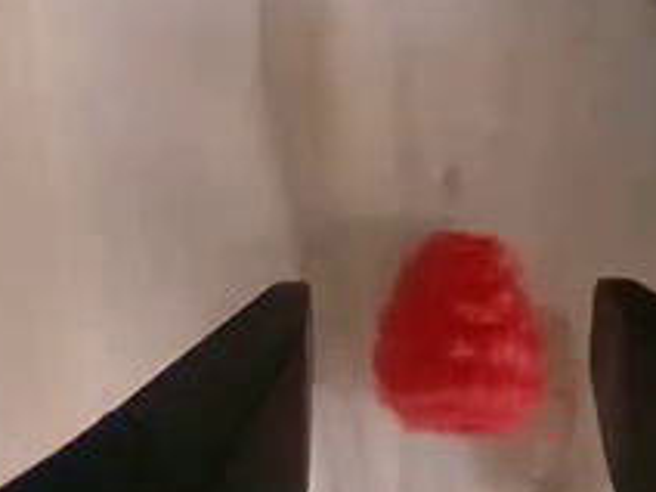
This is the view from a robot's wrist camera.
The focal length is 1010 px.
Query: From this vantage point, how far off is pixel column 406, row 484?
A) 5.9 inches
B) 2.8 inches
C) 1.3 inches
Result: A) 5.9 inches
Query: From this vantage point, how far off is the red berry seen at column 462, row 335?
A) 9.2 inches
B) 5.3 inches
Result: B) 5.3 inches
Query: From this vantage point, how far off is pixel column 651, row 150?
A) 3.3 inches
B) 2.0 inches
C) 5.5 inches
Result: C) 5.5 inches
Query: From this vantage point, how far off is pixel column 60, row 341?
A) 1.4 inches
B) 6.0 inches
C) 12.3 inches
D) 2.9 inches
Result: B) 6.0 inches
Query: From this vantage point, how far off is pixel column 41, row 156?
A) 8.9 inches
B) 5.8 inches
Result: B) 5.8 inches
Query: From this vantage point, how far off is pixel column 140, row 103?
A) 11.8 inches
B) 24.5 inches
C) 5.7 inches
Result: C) 5.7 inches
